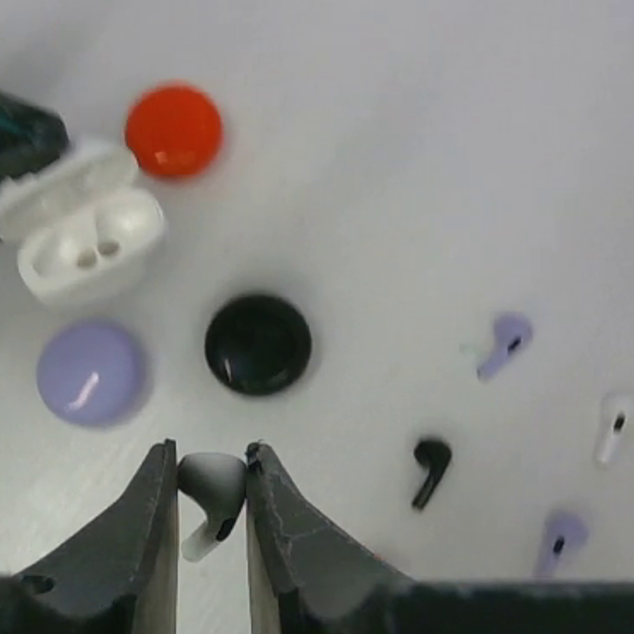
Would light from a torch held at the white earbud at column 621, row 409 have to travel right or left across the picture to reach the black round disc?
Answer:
left
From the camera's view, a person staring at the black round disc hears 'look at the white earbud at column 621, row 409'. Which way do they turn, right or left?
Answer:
right
